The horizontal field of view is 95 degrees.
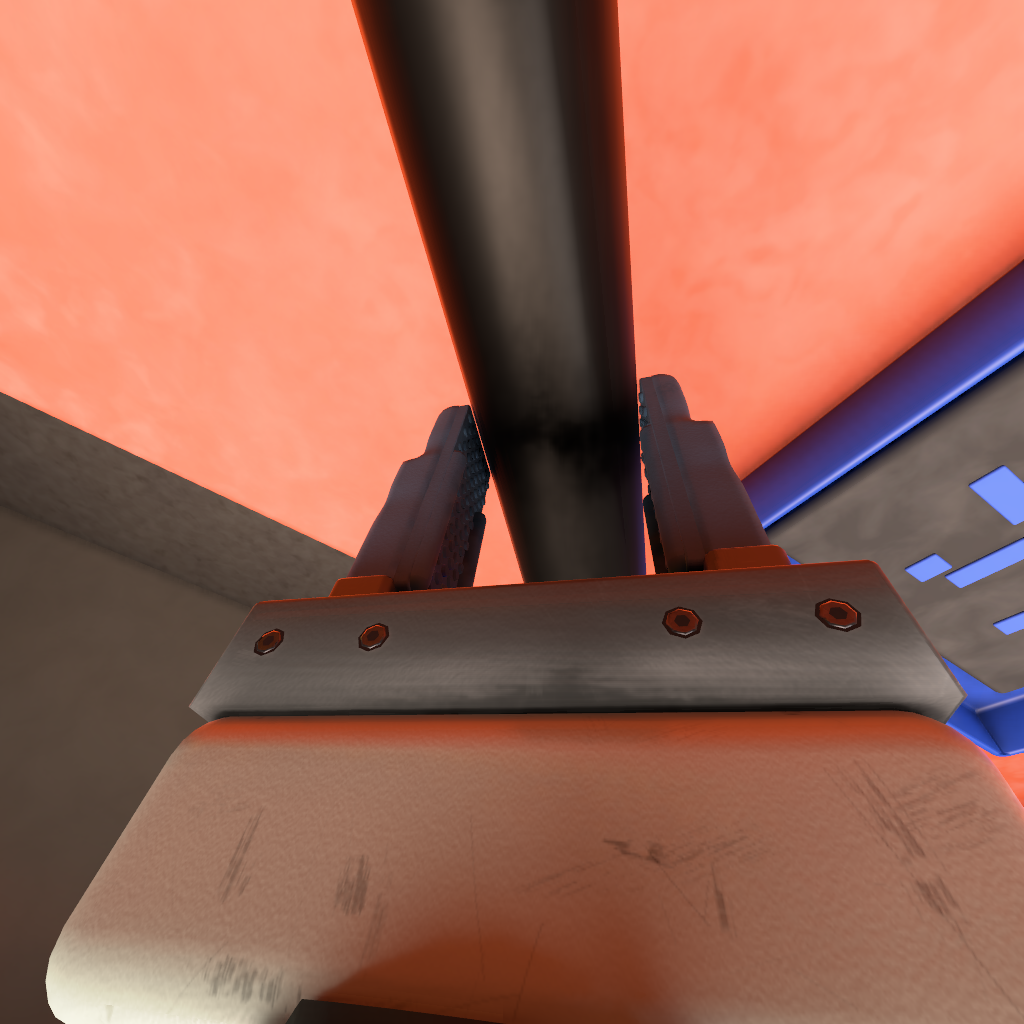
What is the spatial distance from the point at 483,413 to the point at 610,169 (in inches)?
2.51

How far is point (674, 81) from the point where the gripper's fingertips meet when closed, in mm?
205

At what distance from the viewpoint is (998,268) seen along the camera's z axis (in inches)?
10.22

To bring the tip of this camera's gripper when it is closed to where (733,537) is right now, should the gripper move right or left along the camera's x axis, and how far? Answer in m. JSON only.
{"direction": "right", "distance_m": 0.024}

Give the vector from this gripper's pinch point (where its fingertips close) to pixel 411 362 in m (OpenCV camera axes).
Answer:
(-0.086, -0.079, 0.179)

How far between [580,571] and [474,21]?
5.33 inches

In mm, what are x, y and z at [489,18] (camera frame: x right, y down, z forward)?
(-4, -82, 77)

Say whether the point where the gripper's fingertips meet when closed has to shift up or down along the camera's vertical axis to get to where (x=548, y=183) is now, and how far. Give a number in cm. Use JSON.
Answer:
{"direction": "up", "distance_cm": 3.9}

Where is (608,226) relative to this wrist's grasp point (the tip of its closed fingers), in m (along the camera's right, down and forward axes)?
(0.006, -0.036, -0.048)

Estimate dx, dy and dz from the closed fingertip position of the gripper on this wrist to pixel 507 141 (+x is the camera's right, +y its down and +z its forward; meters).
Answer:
(-0.016, -0.043, -0.063)

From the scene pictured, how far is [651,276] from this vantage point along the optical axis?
0.28m

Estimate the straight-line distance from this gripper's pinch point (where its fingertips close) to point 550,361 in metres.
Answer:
0.04

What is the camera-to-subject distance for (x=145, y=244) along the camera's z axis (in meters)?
0.30

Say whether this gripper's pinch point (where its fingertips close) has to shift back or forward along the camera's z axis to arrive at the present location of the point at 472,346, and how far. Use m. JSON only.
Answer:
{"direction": "back", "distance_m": 0.031}

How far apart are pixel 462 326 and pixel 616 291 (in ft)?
0.13

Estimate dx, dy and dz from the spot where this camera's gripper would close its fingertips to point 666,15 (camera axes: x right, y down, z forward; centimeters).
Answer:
(5.5, -19.8, 6.0)

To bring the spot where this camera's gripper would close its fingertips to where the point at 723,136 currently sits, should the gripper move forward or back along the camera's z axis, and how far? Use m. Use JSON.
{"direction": "forward", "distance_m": 0.085}

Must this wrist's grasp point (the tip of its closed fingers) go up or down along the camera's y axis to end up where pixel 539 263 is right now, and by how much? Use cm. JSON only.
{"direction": "up", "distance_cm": 2.7}

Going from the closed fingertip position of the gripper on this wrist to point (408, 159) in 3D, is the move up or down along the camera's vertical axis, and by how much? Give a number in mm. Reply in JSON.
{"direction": "up", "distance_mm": 48}

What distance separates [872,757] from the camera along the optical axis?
1.71 inches
